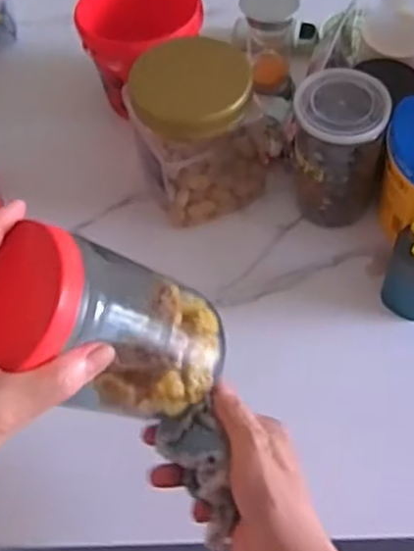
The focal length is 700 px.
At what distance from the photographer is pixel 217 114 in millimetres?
611

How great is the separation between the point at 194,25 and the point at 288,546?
52.8 centimetres

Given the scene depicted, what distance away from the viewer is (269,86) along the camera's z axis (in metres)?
0.789

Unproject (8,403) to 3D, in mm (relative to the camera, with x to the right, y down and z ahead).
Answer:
(-94, 60, 360)

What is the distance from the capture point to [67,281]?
37.3 centimetres

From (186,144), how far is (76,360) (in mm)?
374

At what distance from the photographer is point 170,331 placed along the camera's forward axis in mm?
470

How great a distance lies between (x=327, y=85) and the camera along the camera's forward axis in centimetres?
61.6

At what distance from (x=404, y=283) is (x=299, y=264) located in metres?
0.113

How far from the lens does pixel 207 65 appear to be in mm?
640

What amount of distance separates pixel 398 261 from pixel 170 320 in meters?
0.246

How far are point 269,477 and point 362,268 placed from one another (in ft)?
1.012

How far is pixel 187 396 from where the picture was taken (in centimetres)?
47.3

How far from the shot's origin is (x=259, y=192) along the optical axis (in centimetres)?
74.5

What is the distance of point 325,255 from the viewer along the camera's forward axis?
2.308ft

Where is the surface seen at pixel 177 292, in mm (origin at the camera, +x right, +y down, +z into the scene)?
(-19, 10, 474)

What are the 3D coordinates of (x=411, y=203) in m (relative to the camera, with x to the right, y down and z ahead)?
(0.191, -0.067, 0.629)
